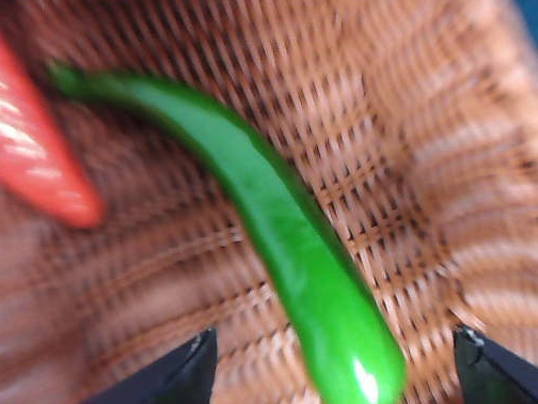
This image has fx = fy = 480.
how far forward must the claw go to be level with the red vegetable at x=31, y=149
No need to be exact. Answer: 0.04 meters from the fingertips.
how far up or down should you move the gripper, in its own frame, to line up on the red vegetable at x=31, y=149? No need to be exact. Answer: It's 0.05 meters up.
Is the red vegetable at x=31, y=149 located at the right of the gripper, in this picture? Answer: No
